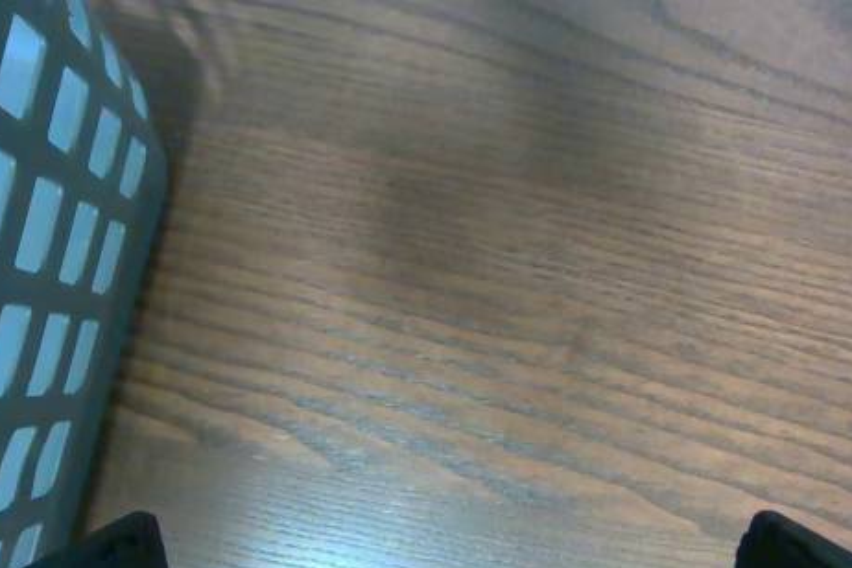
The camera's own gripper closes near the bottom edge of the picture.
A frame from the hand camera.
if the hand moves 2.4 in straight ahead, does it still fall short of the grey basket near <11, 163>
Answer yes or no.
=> yes
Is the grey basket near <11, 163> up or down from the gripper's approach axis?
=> up
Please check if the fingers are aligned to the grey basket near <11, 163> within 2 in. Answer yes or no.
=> no
